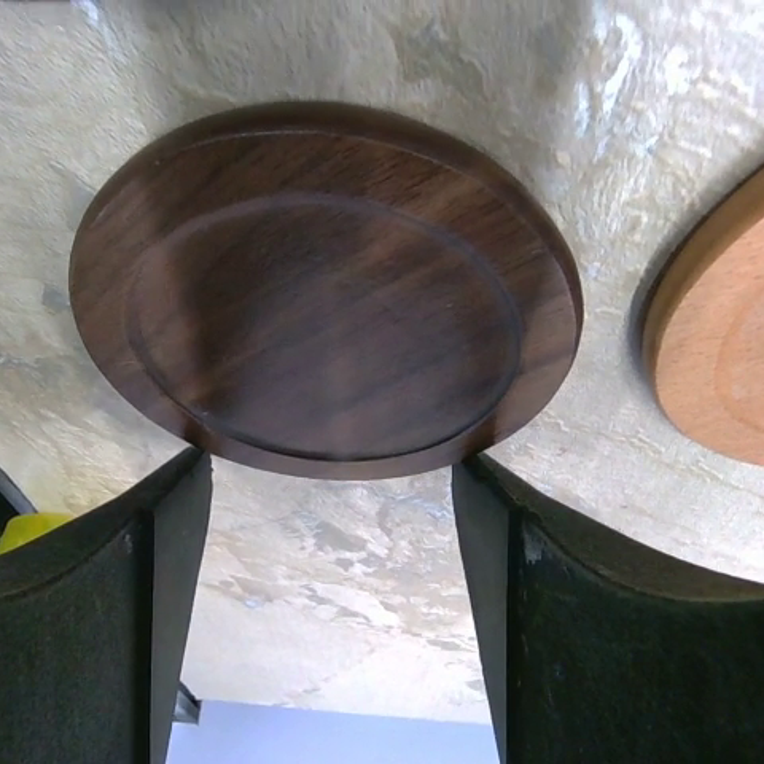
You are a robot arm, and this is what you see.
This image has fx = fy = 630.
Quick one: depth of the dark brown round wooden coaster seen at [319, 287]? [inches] 3.8 in
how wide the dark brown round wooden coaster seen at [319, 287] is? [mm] 81 mm
